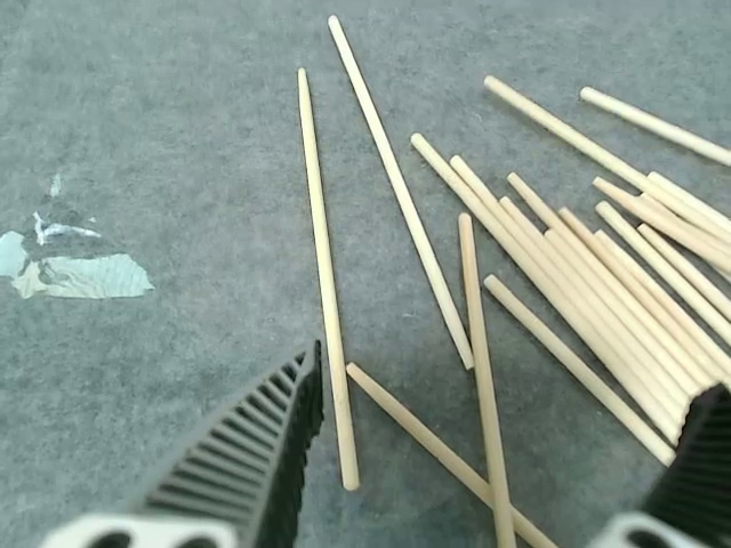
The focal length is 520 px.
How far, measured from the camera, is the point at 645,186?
0.189 metres

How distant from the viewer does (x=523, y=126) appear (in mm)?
198

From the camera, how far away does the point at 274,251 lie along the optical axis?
0.178 meters

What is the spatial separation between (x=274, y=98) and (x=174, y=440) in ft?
0.414

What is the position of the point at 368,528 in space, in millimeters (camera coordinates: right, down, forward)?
(4, 74, 149)

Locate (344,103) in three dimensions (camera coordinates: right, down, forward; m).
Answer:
(-0.004, -0.064, 0.199)

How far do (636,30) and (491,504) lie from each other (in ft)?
0.638

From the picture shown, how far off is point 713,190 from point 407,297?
0.124 meters

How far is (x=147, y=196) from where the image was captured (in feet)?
0.599

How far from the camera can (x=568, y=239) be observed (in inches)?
7.06

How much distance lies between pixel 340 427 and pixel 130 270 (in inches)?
3.42

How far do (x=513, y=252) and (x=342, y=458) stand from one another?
3.48 inches

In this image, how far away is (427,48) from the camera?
20.9cm

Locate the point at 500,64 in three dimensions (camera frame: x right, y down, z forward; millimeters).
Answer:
(58, -82, 207)

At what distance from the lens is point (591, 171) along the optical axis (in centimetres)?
19.3

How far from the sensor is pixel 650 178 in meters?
0.191

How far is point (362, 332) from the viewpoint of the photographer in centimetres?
17.0

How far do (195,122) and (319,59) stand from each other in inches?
2.14
